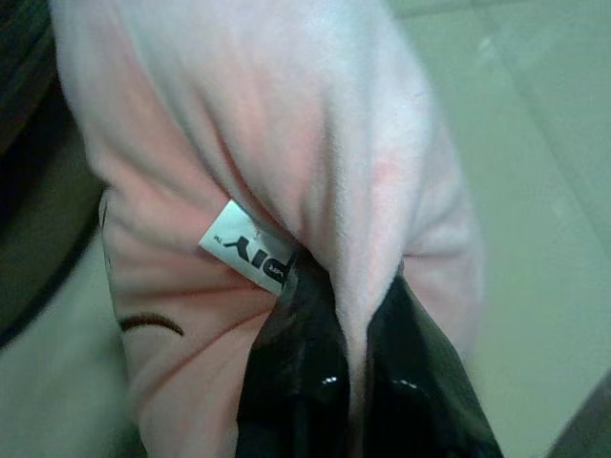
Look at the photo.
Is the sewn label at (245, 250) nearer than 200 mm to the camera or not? yes
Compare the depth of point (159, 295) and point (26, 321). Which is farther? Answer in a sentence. Point (26, 321) is deeper.
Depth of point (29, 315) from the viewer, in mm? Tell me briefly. Looks like 329 mm.
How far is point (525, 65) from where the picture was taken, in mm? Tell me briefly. Roughly 589 mm from the viewpoint.
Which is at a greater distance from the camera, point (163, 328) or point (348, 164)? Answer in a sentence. That would be point (163, 328).
